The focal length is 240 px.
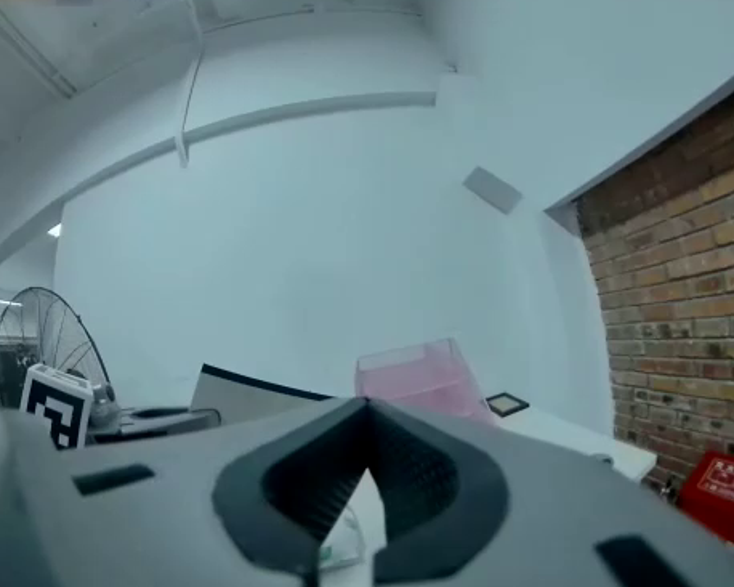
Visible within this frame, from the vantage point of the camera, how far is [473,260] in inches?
34.18

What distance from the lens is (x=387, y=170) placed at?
901 millimetres

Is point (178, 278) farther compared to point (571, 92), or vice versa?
point (178, 278)

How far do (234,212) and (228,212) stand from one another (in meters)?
0.03

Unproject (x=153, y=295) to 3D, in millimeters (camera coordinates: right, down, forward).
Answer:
(-870, 17, 806)

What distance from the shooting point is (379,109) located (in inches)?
37.09

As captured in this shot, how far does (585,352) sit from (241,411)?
1032 millimetres

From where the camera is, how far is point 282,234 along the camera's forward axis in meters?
0.85

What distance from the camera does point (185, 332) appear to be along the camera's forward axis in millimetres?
796

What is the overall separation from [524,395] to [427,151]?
1.08m

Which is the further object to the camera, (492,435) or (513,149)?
(513,149)

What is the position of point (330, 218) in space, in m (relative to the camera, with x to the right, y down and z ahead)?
(-0.135, -0.276, 0.867)

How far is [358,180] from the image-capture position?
2.921 feet

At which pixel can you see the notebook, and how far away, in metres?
(249, 390), 0.237 metres

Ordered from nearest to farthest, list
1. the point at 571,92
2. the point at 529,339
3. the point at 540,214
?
the point at 571,92 < the point at 540,214 < the point at 529,339

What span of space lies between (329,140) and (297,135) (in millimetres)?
146

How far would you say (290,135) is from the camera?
908 mm

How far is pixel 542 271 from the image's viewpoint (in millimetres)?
755
